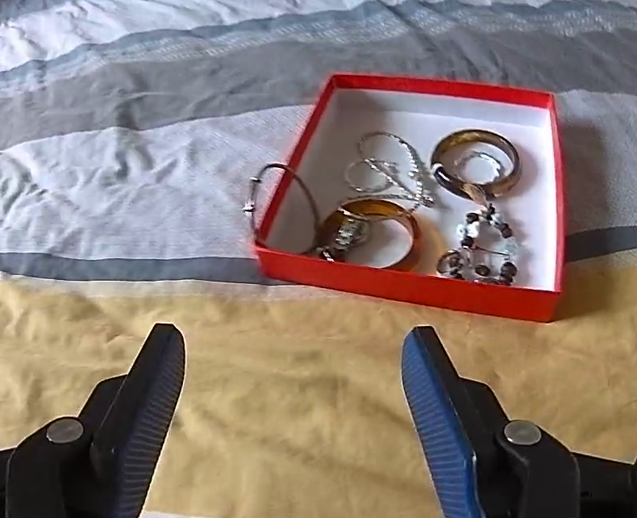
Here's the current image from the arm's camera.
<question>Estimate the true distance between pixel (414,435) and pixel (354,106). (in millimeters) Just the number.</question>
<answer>305</answer>
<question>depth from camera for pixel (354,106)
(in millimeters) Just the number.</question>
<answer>449</answer>
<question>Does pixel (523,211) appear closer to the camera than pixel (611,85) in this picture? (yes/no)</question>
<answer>yes</answer>
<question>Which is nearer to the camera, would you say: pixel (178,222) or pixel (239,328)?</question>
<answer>pixel (239,328)</answer>
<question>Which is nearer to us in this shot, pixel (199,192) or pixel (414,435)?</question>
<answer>pixel (414,435)</answer>
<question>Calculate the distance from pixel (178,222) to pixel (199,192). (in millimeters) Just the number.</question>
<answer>36</answer>
